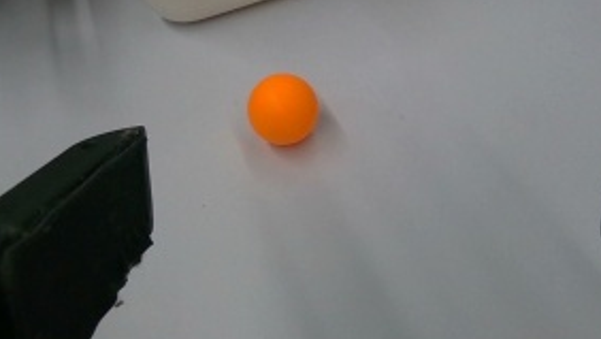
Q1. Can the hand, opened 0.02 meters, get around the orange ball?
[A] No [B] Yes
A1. [A] No

